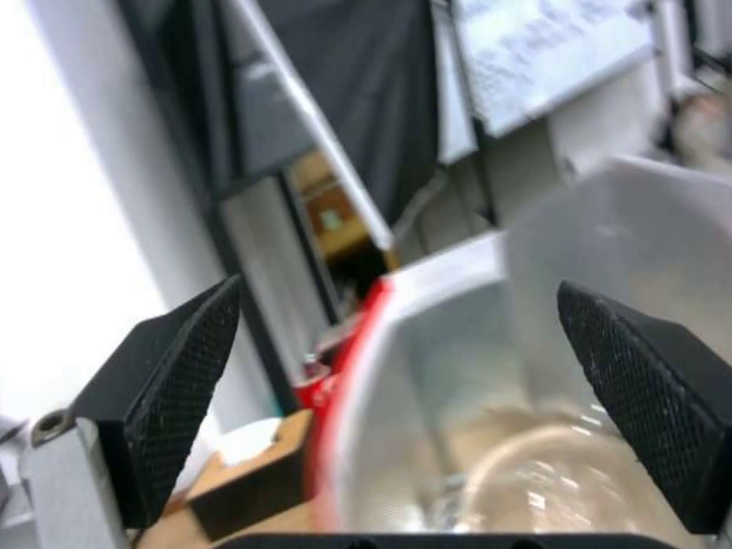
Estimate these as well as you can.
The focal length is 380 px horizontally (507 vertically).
> Which is at a greater distance from the camera, point (x=319, y=31) or point (x=176, y=361)?
The farther one is point (x=319, y=31).
> Based on this photo, what's the distance between point (x=690, y=418) and point (x=161, y=66)? Round it.
Approximately 0.96 m.
> Guess how far point (x=139, y=204) is from the lens. Round it.
The depth is 0.84 m.
> Measure how far point (x=319, y=31) and point (x=71, y=75) are from each other. Round it.
About 0.51 m.
> Give me the range from the camera to point (x=692, y=457). Round it.
Estimated at 0.07 m.
